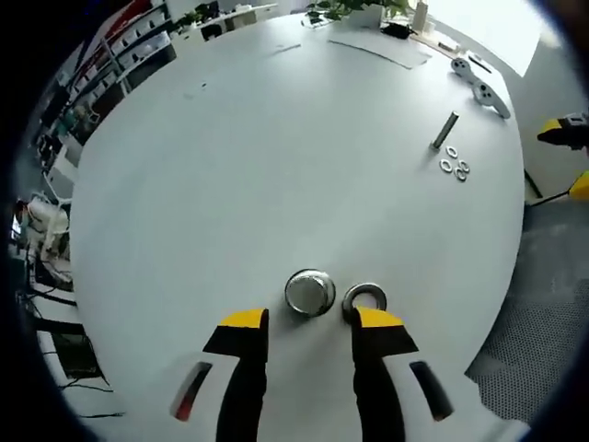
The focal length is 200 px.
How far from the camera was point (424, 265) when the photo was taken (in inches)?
5.85

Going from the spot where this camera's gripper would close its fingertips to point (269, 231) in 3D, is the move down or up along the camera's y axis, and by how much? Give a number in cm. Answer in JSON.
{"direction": "up", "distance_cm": 4.3}

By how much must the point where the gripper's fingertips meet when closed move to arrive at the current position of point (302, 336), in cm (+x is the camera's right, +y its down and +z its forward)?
(-0.1, 3.9, 1.1)

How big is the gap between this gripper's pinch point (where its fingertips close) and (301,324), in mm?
32

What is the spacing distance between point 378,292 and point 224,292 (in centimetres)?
12.9

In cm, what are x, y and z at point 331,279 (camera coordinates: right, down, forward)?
(1.9, 4.5, 15.0)

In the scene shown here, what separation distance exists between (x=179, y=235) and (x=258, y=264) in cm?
9.5

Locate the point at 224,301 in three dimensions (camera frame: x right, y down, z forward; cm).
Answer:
(-7.1, 6.7, 14.6)

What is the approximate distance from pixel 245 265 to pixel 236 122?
18.7cm

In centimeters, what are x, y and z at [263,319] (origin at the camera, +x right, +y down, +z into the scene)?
(-2.3, 5.0, 9.2)

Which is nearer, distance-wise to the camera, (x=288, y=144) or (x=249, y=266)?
(x=249, y=266)

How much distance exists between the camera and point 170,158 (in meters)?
0.21

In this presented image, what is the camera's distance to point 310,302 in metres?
0.08

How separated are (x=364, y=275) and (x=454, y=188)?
149 mm

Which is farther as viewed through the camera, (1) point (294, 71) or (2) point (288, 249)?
(1) point (294, 71)

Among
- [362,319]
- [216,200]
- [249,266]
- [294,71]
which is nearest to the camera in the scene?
[362,319]

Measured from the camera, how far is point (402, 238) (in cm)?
15.9

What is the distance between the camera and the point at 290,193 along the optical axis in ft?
0.58

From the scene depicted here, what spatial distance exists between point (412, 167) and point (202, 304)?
0.823 feet

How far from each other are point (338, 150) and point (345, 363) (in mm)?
201

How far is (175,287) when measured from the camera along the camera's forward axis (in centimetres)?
15.1

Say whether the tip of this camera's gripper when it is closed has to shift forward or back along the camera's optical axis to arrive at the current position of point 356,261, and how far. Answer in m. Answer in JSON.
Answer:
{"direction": "forward", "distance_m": 0.030}

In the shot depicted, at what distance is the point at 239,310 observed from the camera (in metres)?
0.14

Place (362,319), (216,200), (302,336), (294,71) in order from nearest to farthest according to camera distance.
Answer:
(362,319), (302,336), (216,200), (294,71)

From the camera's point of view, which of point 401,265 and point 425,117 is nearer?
point 401,265

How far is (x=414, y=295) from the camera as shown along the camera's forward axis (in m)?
0.14

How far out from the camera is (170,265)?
0.16m
